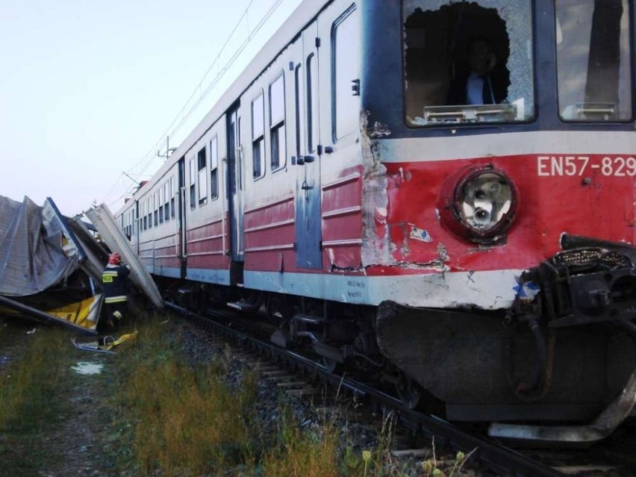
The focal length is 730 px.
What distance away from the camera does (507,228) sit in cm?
420

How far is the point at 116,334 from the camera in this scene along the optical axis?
1245 cm

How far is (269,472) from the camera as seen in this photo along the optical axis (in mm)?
4082

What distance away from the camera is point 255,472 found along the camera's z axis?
4457 millimetres

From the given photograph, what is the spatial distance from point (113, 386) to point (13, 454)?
8.34 feet

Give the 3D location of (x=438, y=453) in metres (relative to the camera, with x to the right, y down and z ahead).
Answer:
(0.76, 1.35, 4.59)

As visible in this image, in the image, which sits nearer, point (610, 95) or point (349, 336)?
point (610, 95)

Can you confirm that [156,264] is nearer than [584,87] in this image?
No

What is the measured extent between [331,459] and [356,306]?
1.61 metres

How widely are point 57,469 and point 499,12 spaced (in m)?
4.27

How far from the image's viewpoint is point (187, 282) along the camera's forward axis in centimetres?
1523

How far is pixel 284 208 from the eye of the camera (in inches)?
262

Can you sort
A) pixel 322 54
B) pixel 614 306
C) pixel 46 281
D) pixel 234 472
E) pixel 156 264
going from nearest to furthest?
pixel 614 306
pixel 234 472
pixel 322 54
pixel 46 281
pixel 156 264

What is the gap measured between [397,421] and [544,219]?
195 centimetres

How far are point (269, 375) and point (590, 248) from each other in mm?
4451

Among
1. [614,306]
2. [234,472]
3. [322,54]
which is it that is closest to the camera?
[614,306]

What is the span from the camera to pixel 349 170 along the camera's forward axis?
188 inches

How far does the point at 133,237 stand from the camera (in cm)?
2430

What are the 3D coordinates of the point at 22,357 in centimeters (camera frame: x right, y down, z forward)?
(-386, 156, 949)

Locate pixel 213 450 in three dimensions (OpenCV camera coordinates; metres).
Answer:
(-0.69, 1.40, 4.81)

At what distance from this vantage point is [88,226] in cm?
1869

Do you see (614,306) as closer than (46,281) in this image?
Yes

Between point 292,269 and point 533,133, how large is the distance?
264cm
